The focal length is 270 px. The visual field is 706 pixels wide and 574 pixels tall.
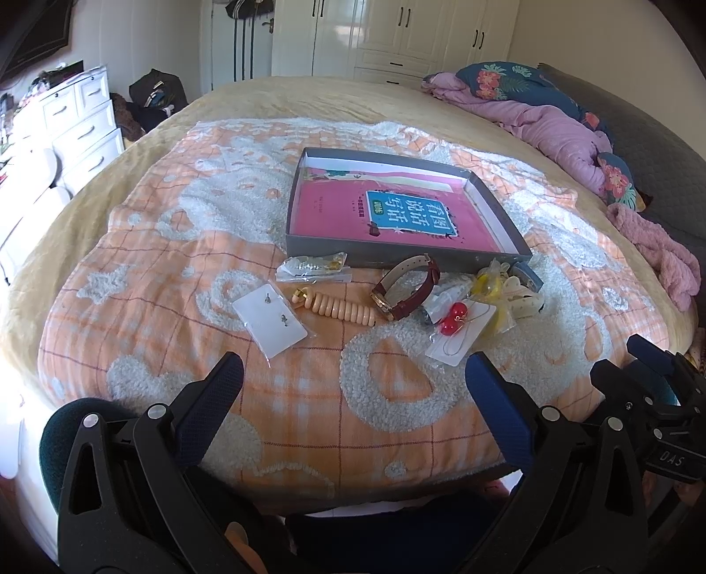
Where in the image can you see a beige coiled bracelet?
(338, 309)

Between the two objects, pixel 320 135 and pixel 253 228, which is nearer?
pixel 253 228

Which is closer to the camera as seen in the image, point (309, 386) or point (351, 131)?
point (309, 386)

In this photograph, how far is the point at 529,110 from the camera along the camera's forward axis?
0.911m

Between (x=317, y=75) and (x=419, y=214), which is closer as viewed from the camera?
(x=419, y=214)

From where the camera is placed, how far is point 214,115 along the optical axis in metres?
0.639

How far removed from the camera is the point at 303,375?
0.200 metres

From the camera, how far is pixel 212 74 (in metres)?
2.229

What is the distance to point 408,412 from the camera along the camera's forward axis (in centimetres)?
19.5

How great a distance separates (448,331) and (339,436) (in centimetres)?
12.4

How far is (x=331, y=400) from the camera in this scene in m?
0.193

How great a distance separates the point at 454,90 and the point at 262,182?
1472 mm

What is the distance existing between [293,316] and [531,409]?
191 millimetres

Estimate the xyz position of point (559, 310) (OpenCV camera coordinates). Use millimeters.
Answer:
(269, 37, 277)

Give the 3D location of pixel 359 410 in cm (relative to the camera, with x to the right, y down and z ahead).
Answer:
(0.5, 9.9, 19.2)

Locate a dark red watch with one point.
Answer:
(408, 287)

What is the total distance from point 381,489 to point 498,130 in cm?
142.5

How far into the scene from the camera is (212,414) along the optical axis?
0.077 meters

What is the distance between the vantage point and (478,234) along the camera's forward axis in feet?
1.195

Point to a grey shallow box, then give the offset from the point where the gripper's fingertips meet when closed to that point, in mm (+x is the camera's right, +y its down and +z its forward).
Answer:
[499, 212], offset (228, -142, 239)

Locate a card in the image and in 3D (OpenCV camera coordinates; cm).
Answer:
(465, 340), at (9.4, 4.9, 21.0)
